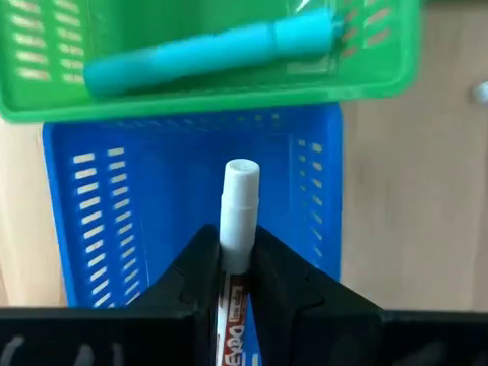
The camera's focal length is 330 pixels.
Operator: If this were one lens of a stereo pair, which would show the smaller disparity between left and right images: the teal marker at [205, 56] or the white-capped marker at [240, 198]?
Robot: The teal marker.
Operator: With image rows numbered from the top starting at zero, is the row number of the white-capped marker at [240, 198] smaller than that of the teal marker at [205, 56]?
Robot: No.
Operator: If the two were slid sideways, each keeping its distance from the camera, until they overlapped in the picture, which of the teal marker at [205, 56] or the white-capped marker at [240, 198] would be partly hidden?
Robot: The teal marker.
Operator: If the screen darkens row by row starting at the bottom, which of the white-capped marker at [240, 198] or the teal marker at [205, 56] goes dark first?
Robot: The white-capped marker.
